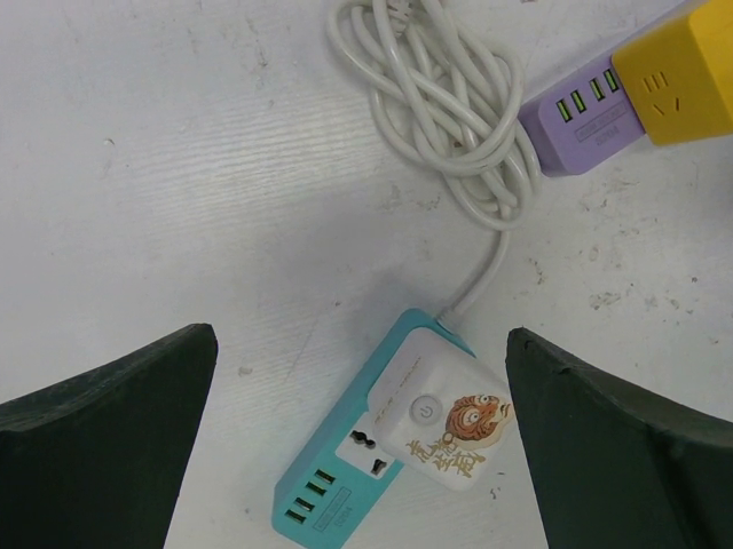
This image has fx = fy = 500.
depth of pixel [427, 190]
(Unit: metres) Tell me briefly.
Around 0.302 m.
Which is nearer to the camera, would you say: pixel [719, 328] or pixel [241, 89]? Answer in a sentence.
Pixel [241, 89] is closest.
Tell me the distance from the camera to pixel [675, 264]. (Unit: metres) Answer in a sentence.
It's about 0.325 m away.
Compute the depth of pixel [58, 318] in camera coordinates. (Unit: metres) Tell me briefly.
0.295 m, roughly.
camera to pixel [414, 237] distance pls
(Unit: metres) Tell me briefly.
Around 0.306 m.
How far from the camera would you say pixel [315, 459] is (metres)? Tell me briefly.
0.293 m.
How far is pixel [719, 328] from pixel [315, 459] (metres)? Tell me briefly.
Estimated: 0.289 m.
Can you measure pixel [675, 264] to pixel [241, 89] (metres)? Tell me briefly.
approx 0.298 m
